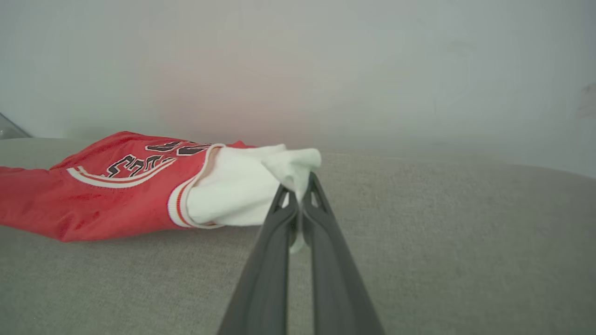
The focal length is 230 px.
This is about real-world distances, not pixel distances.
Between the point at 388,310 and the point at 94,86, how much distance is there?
0.596m

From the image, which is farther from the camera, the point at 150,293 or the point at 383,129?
the point at 383,129

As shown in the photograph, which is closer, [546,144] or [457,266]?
[457,266]

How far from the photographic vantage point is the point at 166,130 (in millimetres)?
487

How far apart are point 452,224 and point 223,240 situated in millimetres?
217

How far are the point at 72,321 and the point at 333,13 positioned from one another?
41.3 cm

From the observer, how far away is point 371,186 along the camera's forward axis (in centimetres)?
25.0

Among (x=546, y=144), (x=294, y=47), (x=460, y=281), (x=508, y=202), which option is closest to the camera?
(x=460, y=281)

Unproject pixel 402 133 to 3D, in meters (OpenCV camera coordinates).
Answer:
(0.187, -0.059, 0.406)

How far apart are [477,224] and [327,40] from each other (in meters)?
0.282

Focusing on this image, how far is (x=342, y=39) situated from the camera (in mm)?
306

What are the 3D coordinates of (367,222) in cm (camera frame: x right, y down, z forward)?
(6.7, 5.5, 21.9)

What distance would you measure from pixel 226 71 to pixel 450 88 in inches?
13.66

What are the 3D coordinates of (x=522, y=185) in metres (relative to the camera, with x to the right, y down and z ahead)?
(0.247, 0.022, 0.240)

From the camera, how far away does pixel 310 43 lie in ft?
1.036

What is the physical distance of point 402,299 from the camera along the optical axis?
171 mm

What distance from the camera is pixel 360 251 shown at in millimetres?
199

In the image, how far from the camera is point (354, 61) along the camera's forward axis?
0.325 m

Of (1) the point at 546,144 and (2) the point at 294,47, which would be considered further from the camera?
(1) the point at 546,144

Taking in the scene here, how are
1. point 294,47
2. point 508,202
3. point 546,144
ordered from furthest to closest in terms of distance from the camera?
point 546,144 > point 294,47 > point 508,202

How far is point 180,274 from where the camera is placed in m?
0.194

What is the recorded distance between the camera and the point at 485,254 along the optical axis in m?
0.191

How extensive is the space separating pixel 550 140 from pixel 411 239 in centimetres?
39.6
